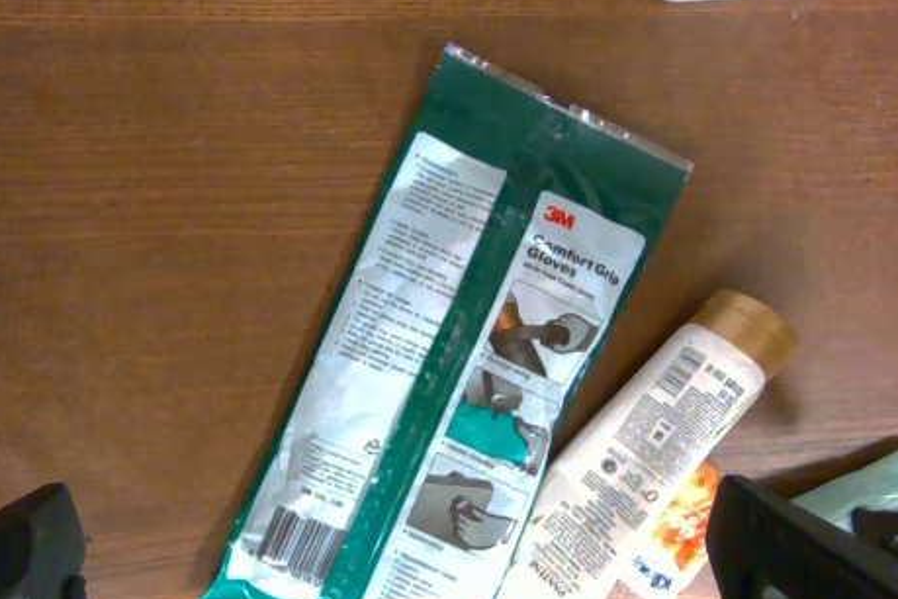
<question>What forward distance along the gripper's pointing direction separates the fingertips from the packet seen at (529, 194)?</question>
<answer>Around 23.7 cm.</answer>
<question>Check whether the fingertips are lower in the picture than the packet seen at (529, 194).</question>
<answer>Yep.</answer>
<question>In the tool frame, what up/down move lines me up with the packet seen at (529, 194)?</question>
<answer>Down 2.5 cm.</answer>
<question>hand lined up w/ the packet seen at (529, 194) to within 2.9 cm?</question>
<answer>Nope.</answer>
